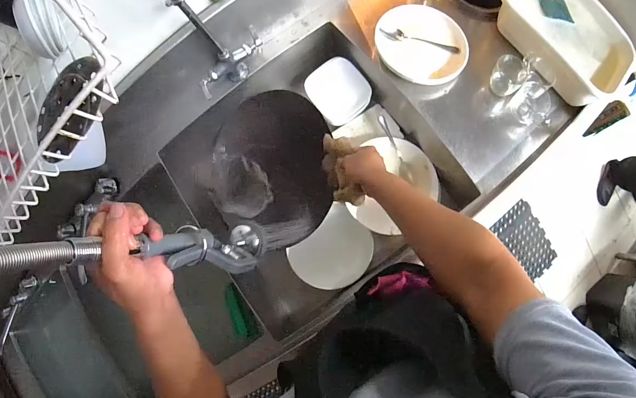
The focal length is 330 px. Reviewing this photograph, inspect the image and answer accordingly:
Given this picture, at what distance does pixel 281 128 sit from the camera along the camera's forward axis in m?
0.797

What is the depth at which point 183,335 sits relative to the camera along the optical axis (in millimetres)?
330

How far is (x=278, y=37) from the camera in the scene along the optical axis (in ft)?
2.545

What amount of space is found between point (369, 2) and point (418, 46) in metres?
0.176

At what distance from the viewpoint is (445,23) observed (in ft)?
2.360

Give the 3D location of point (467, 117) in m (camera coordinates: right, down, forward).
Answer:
(0.351, -0.192, 0.709)

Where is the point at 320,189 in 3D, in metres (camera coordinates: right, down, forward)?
(0.006, -0.022, 0.789)

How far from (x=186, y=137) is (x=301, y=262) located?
43.6cm

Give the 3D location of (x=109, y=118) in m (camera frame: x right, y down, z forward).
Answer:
(-0.503, -0.204, 0.683)

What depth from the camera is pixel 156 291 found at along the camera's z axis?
0.962ft

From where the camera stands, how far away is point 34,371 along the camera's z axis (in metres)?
0.752

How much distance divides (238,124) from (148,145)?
0.259 metres

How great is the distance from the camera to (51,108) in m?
0.269

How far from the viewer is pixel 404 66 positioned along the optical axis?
708 mm

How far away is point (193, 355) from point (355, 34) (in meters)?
0.771

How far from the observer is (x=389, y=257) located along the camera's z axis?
0.835 meters
